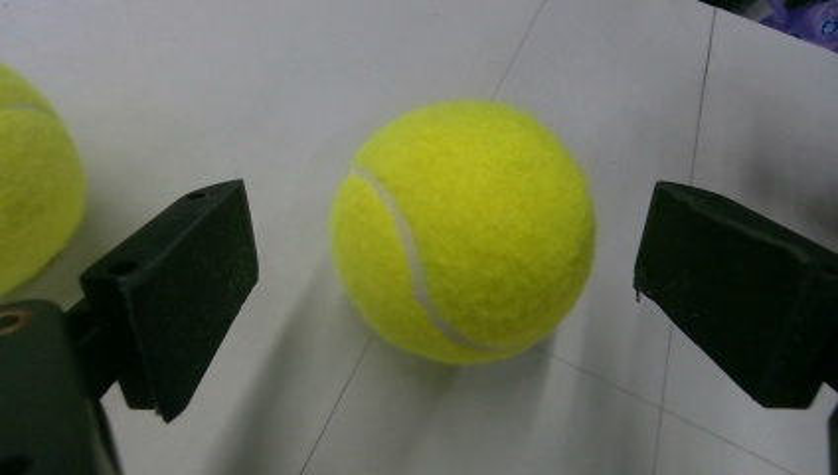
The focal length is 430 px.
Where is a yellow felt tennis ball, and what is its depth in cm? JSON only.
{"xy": [463, 226], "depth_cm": 8.2}
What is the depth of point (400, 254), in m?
0.09
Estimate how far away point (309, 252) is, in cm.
14.0
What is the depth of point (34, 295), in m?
0.12
